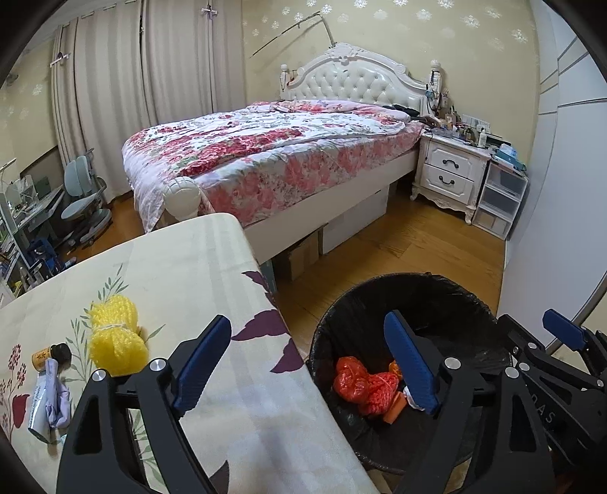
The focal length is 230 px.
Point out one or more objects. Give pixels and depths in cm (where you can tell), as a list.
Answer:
- white nightstand (448, 171): 134.4 cm
- red plastic bag (349, 378): 22.4 cm
- small brown bottle (49, 355)
- lilac cloth (49, 403)
- floral tablecloth (190, 274): 23.8 cm
- yellow mesh ball (116, 338)

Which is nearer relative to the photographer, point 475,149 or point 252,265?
point 252,265

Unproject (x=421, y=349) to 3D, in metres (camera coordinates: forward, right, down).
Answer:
(0.080, 0.047, 0.038)

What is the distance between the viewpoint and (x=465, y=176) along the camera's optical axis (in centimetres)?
126.9

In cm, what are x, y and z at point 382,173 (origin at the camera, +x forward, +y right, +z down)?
(119.0, 43.0, -45.6)

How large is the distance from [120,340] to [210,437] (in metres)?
0.10

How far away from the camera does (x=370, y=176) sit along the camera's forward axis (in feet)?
3.65

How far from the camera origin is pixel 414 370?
0.252ft

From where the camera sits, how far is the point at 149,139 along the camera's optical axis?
1.27 metres

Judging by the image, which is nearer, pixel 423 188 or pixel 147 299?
pixel 147 299

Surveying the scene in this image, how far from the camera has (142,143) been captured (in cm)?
121.0

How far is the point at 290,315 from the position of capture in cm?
93.3

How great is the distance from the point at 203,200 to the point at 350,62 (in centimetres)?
217.1

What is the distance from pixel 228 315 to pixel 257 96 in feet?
11.26

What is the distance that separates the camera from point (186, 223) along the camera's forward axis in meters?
0.32

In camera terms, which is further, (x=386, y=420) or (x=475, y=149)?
(x=475, y=149)

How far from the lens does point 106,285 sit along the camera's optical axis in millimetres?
221

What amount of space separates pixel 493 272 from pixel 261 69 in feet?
11.40
